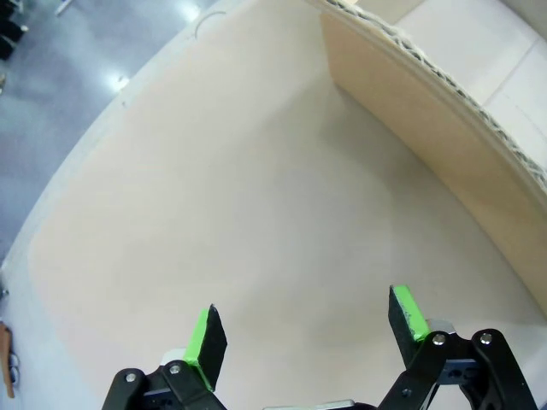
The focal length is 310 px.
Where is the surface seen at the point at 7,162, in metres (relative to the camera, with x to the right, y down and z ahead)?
(-2.000, -0.350, 1.695)

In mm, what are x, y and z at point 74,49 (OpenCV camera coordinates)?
(-1373, -1110, 1631)

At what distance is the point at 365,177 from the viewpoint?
0.270 metres

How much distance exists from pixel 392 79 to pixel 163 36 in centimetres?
165.9

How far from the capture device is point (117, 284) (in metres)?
0.322

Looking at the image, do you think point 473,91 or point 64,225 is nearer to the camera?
point 473,91

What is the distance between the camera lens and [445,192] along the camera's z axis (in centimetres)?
25.2

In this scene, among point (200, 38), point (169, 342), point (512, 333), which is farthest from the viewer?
point (200, 38)

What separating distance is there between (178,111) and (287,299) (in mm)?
230

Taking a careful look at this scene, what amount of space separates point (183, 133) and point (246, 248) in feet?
0.465

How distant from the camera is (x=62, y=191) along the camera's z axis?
360 millimetres

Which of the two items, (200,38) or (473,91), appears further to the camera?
(200,38)

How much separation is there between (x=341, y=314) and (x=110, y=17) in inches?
87.03

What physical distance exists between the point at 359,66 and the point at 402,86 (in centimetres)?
4.5

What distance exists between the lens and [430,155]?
23.3 cm

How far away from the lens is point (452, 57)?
0.844 feet

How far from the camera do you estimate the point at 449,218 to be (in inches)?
9.80

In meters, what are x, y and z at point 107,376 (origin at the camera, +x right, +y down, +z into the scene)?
(-0.212, 0.214, 0.317)

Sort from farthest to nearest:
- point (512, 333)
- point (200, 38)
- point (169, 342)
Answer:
point (200, 38), point (169, 342), point (512, 333)

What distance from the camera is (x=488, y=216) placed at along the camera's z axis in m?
0.212

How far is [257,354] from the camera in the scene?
0.910 ft

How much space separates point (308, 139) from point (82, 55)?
2071 mm
